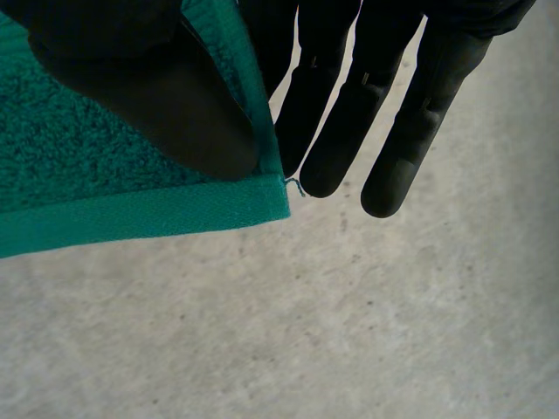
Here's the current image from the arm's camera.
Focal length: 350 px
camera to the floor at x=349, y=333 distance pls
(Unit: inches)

About 27 inches.

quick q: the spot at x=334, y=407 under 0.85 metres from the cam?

Yes.

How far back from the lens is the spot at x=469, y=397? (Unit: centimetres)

About 82 centimetres.

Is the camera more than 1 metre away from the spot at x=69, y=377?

No.

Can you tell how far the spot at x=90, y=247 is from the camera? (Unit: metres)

About 0.50 metres.

